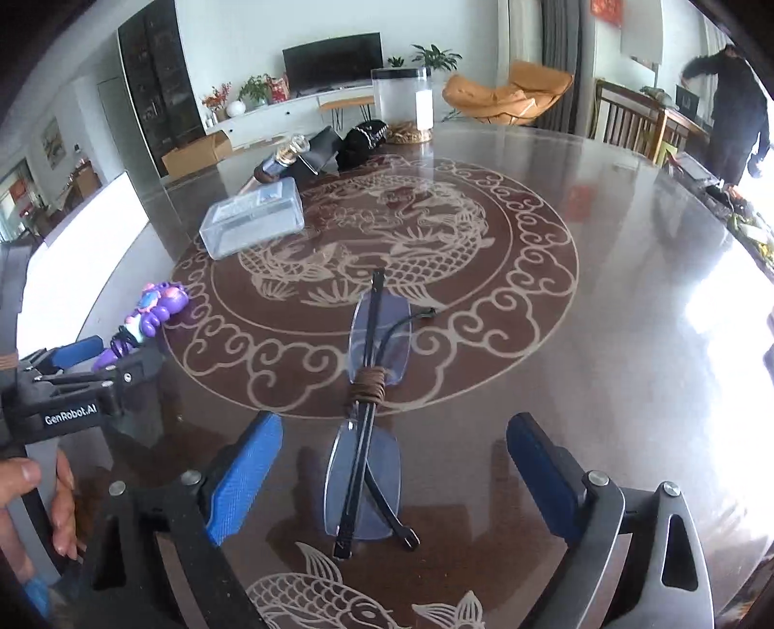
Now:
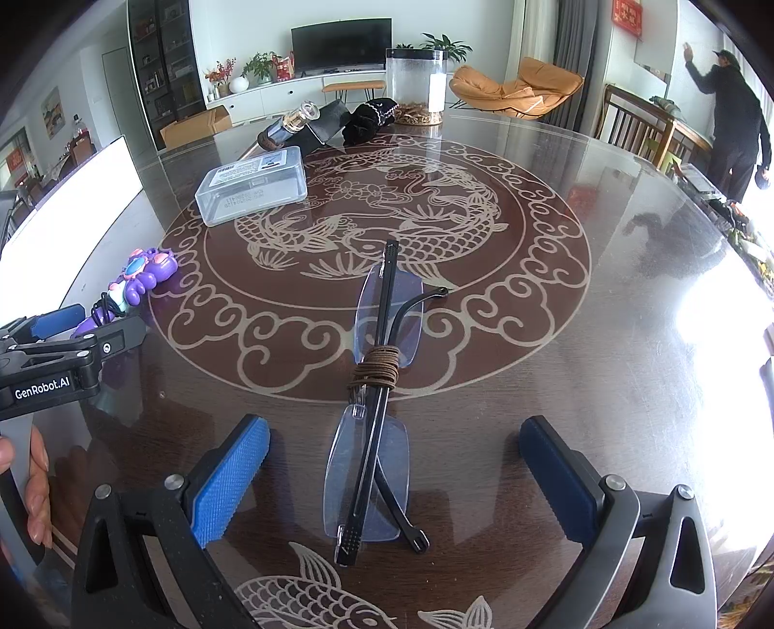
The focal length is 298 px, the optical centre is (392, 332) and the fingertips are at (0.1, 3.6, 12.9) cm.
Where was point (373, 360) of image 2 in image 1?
[360, 380]
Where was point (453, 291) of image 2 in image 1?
[440, 310]
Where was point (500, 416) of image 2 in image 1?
[486, 424]
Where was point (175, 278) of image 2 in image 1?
[187, 310]
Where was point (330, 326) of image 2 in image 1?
[328, 349]
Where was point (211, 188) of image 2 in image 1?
[214, 224]
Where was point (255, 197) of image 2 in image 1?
[256, 230]
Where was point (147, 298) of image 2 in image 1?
[161, 329]
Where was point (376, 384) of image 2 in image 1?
[364, 400]
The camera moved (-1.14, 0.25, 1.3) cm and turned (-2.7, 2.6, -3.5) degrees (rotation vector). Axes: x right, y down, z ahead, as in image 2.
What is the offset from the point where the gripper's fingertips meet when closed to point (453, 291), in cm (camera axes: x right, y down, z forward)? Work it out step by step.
Same point in image 1: (440, 310)
Lens distortion: small
Corrected for the turn = (440, 310) rotated by (2.7, -2.6, 3.5) degrees = (428, 299)
Disparity in x = 428 − 453 = -25 px
Pixels from centre = 428 − 392 = 36 px
Depth = (focal length × move right − pixels from centre × move ahead) ÷ disparity = (298 × (-1.14) − 36 × 1.3) ÷ (-25) = (-339.72 − 46.8) ÷ (-25) = -386.52 ÷ (-25) = 15.5 cm
Right of the camera = (x − centre x) × depth ÷ focal length = (453 − 392) × 15.5 ÷ 298 = 3.2 cm
Down from the camera = (y − centre y) × depth ÷ focal length = (291 − 332) × 15.5 ÷ 298 = -2.1 cm
From the fingertips = (right, down, depth) − fingertips = (3.2, -2.1, 15.5) − (0.1, 3.6, 12.9) = (3.1, -5.7, 2.6) cm
Would the fingertips close on that exact spot? no
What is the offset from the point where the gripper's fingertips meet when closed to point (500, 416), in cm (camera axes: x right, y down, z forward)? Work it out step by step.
Same point in image 1: (486, 424)
Lens distortion: small
Corrected for the turn = (486, 424) rotated by (2.7, -2.6, 3.5) degrees = (465, 413)
Disparity in x = 465 − 500 = -35 px
Pixels from centre = 465 − 392 = 73 px
Depth = (focal length × move right − pixels from centre × move ahead) ÷ disparity = (298 × (-1.14) − 73 × 1.3) ÷ (-35) = (-339.72 − 94.9) ÷ (-35) = -434.62 ÷ (-35) = 12.4 cm
Right of the camera ≈ 4.9 cm
Down from the camera ≈ 3.8 cm
From the fingertips = (right, down, depth) − fingertips = (4.9, 3.8, 12.4) − (0.1, 3.6, 12.9) = (4.8, 0.2, -0.5) cm
Would the fingertips close on that exact spot? maybe
